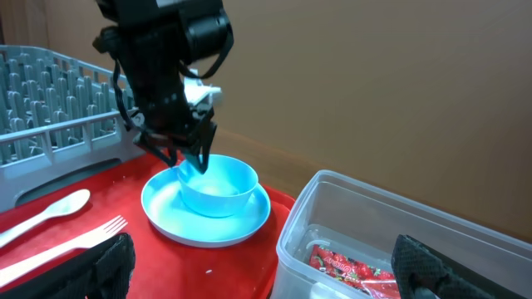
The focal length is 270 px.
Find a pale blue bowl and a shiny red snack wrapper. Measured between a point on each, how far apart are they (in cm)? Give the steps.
Pale blue bowl: at (220, 198), depth ≈ 34.8 cm
Shiny red snack wrapper: at (370, 279), depth ≈ 31.9 cm
Offset in the image plane ≈ 20.4 cm
Depth offset = 34.8 − 31.9 = 2.9 cm
Total distance = √(offset in the image plane² + depth offset²) = √(20.4² + 2.9²) = 20.6 cm
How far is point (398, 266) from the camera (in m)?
0.091
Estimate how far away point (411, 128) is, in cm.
52.0
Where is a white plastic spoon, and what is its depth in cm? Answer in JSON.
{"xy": [69, 204], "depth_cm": 33.8}
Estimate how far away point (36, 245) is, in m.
0.285
